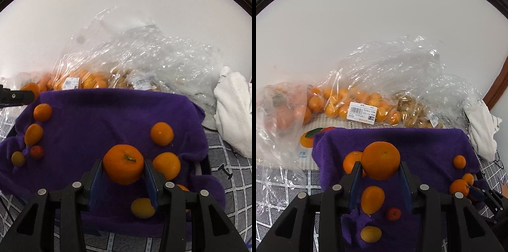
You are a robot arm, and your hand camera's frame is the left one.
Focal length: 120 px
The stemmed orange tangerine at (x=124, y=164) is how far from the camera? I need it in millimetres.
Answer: About 101 millimetres
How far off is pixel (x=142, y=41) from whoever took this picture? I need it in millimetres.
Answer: About 246 millimetres
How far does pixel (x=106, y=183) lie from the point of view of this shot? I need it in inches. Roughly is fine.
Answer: About 5 inches
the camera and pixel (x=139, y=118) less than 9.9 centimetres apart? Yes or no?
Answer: No
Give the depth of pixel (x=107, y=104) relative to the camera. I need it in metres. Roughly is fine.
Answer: About 0.22 metres
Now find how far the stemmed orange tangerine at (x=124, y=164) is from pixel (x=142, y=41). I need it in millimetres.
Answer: About 290 millimetres
